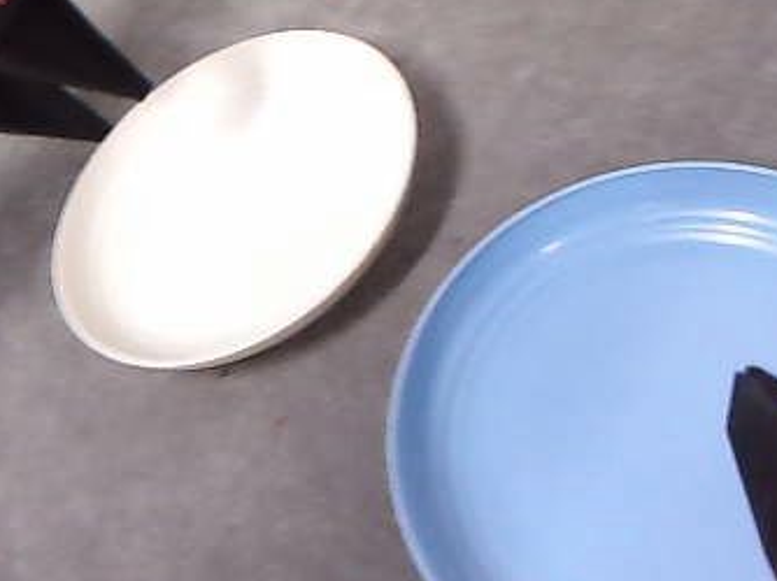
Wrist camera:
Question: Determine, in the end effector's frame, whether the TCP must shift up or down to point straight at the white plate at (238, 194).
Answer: down

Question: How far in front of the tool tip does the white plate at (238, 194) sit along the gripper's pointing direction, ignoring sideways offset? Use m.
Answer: 0.389 m

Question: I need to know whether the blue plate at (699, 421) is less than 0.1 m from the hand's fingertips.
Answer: no

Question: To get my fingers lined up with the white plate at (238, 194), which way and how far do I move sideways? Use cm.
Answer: 5.4 cm left

